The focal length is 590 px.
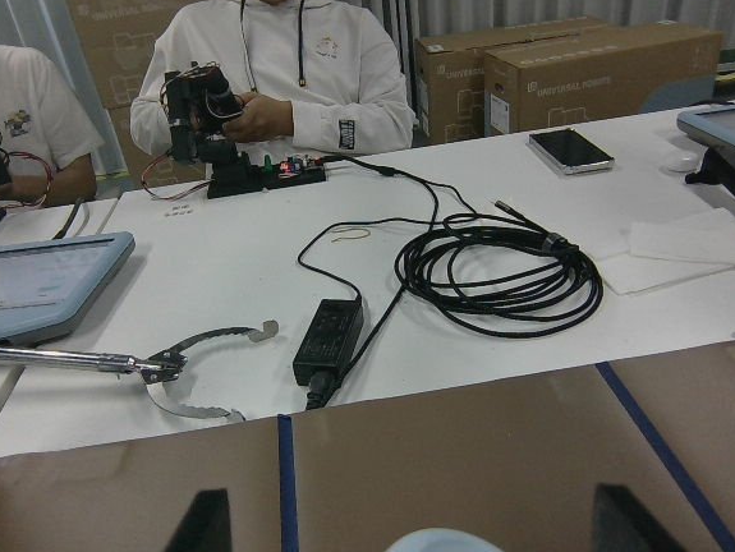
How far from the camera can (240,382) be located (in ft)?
1.908

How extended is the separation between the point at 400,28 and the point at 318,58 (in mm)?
1947

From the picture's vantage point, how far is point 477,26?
10.080 ft

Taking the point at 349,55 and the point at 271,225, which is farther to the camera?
the point at 349,55

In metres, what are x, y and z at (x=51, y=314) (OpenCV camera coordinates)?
(-0.351, 0.043, 0.658)

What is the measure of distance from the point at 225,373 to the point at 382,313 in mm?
178

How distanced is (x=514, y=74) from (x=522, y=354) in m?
2.091

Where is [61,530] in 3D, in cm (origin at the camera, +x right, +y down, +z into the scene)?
(-19.2, 16.0, 36.8)

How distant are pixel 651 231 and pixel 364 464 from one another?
51.5 cm

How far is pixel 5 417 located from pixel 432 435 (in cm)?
43.6

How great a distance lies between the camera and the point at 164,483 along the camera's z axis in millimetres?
392

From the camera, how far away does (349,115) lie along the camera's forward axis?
1.213 meters

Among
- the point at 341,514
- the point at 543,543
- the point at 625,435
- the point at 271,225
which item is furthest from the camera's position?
the point at 271,225

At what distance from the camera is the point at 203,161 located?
966 mm

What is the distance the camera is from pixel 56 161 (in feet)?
4.242

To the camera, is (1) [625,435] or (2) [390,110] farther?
(2) [390,110]

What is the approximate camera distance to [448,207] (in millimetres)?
849

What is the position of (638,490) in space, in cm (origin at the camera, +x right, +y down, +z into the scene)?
(16.0, 12.6, 34.9)

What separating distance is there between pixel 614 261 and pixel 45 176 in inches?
44.90

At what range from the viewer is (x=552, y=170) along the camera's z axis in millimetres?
912

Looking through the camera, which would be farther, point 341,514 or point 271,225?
point 271,225

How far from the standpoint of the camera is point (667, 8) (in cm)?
316.4

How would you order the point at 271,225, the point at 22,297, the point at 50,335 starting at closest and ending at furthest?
the point at 50,335 → the point at 22,297 → the point at 271,225
